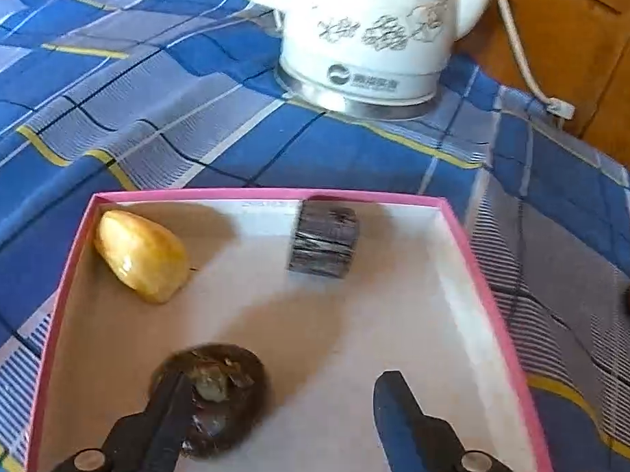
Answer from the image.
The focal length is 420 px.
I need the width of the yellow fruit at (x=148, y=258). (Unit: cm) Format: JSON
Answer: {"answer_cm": 3.1}
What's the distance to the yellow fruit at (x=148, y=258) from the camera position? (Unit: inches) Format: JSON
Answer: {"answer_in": 7.1}
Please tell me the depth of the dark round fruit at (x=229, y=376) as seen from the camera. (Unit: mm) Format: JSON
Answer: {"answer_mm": 149}
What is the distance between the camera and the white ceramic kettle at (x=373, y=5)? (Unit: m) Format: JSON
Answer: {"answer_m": 0.260}
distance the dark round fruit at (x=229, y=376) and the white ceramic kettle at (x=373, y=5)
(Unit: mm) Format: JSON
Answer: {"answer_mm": 271}
